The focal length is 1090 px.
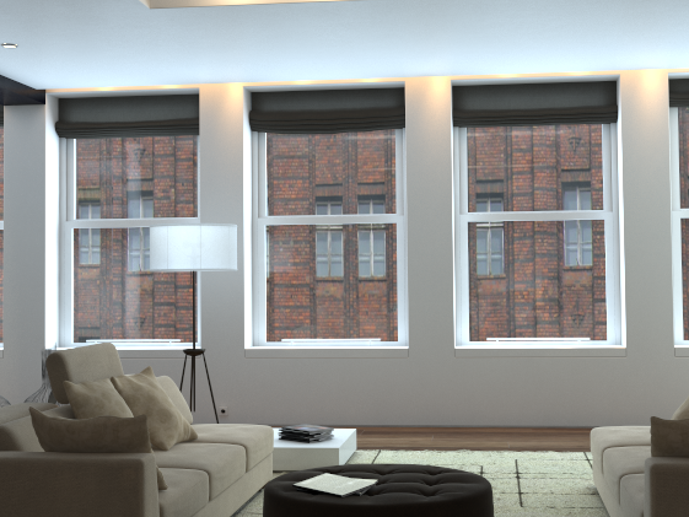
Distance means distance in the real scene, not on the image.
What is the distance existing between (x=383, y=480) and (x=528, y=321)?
188 inches

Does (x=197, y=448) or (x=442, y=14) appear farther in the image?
(x=442, y=14)

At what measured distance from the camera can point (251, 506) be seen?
20.2 ft

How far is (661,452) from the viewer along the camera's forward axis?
4218mm

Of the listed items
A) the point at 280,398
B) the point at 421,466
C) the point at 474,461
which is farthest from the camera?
the point at 280,398

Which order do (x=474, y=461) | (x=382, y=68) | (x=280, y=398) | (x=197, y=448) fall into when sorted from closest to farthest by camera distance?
(x=197, y=448) < (x=474, y=461) < (x=382, y=68) < (x=280, y=398)

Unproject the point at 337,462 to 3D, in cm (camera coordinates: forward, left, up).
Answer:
(714, 5, -133)

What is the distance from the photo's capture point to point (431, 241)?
9414mm

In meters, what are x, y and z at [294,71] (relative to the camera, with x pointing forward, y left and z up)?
(8.98, 0.42, 1.54)

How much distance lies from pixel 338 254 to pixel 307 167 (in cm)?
85

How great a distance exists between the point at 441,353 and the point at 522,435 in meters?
1.03

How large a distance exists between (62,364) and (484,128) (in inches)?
210

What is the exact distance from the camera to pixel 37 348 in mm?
9887

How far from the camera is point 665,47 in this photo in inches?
319

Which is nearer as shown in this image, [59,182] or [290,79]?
[290,79]

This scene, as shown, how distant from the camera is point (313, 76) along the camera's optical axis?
920 cm

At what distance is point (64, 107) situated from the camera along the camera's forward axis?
1018 centimetres

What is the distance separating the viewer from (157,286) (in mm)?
10085

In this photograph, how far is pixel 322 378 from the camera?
9527mm

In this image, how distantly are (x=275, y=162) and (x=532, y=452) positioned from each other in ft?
12.1

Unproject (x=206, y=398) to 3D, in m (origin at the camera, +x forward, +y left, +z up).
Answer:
(9.67, 1.21, -1.23)

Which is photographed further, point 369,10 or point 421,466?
point 369,10

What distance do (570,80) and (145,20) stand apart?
4.03 metres
